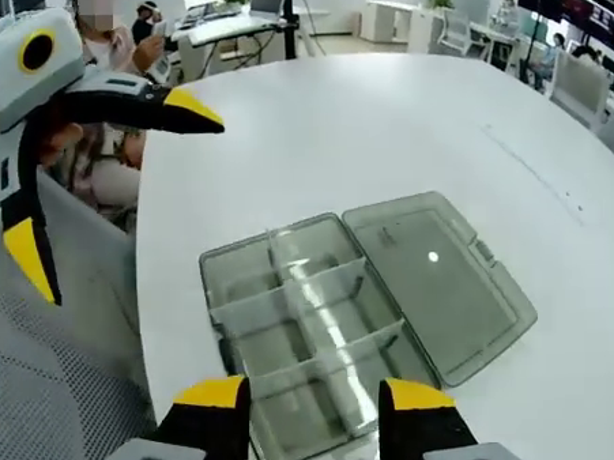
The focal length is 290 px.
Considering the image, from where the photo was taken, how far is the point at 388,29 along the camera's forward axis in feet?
11.600

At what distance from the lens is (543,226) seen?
278 mm

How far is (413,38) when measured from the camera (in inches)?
118.36

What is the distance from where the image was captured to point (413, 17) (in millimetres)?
2804

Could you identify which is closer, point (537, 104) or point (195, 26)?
point (537, 104)

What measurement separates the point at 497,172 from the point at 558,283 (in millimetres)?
191

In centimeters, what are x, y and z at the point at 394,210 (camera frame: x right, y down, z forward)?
(8.0, -1.9, 25.6)

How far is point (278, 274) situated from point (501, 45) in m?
4.035

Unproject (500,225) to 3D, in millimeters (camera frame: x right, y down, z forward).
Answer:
(224, -10, 281)

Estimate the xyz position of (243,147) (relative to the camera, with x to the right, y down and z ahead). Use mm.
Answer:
(-91, -118, 391)

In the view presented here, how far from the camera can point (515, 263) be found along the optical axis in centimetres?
24.6

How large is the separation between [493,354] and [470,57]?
3594mm

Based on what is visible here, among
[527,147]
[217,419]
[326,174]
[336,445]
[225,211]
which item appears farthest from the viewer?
[527,147]

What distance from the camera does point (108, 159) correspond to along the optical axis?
2.501 ft

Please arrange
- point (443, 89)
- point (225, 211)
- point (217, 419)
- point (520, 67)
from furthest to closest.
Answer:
point (520, 67) > point (443, 89) > point (225, 211) > point (217, 419)

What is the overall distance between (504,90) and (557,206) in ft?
1.769

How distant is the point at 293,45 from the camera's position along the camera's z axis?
33.52 inches

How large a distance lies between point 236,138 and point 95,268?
0.272 meters

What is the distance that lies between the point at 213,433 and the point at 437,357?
0.151 meters

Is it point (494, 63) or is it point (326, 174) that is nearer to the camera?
point (326, 174)

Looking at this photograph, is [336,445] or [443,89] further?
[443,89]

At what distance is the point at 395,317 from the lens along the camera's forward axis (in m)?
0.184

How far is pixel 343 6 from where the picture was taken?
3.604 meters
